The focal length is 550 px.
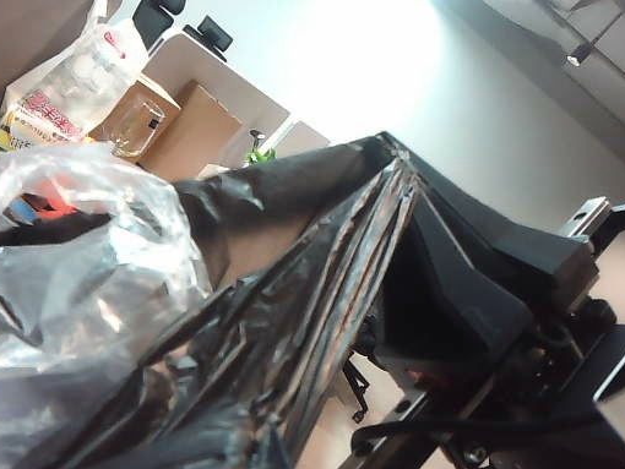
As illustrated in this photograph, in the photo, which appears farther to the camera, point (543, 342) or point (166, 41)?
point (166, 41)

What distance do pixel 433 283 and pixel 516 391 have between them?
0.042 meters

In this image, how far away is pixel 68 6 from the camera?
0.799m

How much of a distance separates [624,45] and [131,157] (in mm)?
3478

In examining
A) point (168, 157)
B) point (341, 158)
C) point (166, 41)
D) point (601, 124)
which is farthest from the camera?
point (601, 124)

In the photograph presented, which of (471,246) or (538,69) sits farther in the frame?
(538,69)

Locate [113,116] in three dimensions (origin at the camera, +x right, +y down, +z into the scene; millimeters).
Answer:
(-340, -201, 943)

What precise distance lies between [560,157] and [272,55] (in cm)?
238.7

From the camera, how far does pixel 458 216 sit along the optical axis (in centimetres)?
19.9

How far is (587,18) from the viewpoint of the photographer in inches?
136.36

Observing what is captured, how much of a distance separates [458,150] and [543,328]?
4.340 meters

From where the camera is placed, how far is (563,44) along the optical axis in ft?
12.167

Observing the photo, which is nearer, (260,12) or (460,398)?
(460,398)

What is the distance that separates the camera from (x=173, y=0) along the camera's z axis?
10.091 ft

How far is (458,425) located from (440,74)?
446.6 centimetres

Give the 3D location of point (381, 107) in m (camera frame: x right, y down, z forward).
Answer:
(0.550, -1.014, 4.394)

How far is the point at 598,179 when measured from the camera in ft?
14.020

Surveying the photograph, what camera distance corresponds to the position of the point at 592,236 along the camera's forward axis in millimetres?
242

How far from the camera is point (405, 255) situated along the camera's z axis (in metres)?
0.206

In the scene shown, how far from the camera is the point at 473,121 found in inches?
170.26

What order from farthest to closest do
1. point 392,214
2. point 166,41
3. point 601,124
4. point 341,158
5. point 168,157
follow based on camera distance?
point 601,124
point 168,157
point 166,41
point 341,158
point 392,214

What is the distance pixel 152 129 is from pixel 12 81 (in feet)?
0.738

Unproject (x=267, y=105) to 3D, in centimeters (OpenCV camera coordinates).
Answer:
(-15.0, -43.3, 185.5)
